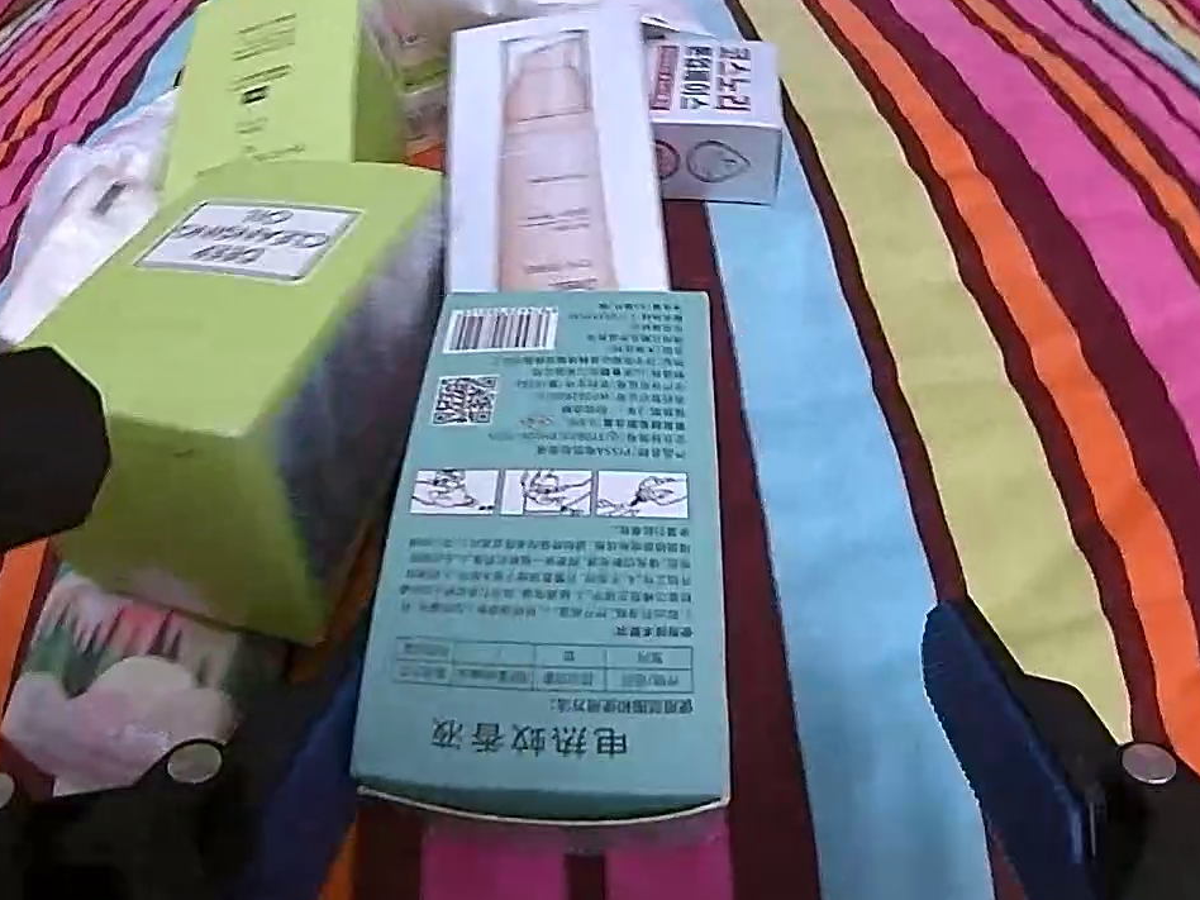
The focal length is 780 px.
How far does the teal box @ (543, 666) sit from the lime-green box @ (255, 336)?
(A) 14 cm
(B) 6 cm
B
Do you know how wide the teal box @ (543, 666) is?
(A) 2 cm
(B) 3 cm
(C) 5 cm
(D) 7 cm
C
What's the distance from my viewpoint to the lime-green box @ (255, 336)?
(A) 3 cm
(B) 10 cm
(C) 5 cm
(D) 7 cm
B
